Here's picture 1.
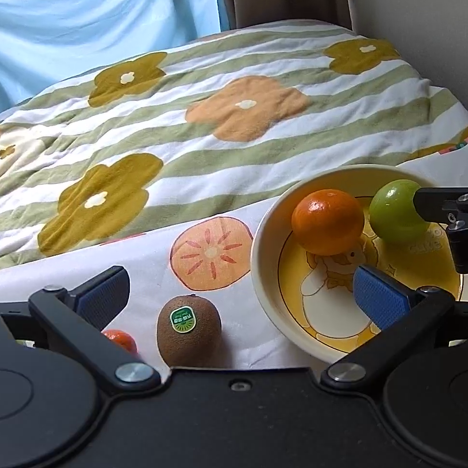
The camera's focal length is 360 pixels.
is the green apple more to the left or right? right
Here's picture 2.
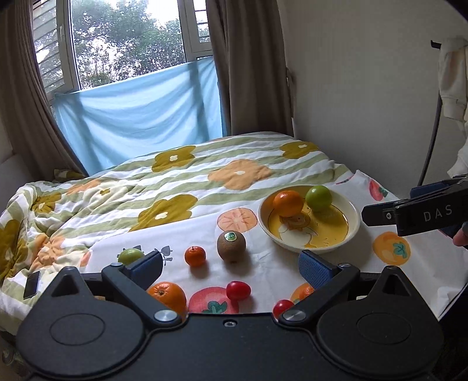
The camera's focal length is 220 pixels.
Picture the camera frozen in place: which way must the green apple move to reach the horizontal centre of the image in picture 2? left
